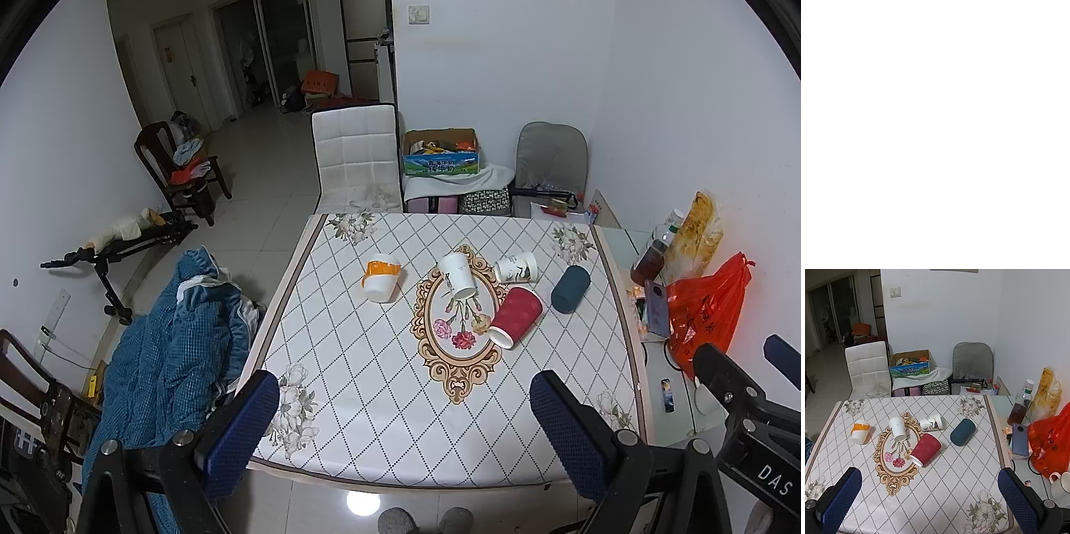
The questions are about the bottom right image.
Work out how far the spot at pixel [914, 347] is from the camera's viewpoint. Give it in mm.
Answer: 1430 millimetres
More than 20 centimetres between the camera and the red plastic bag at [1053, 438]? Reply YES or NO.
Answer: YES
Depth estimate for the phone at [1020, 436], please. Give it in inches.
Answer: 22.8 inches
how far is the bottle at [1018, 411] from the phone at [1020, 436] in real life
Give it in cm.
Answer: 12.5 centimetres
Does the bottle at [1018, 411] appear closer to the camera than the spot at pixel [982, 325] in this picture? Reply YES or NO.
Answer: YES
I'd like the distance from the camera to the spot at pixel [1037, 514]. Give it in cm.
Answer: 5.4 centimetres
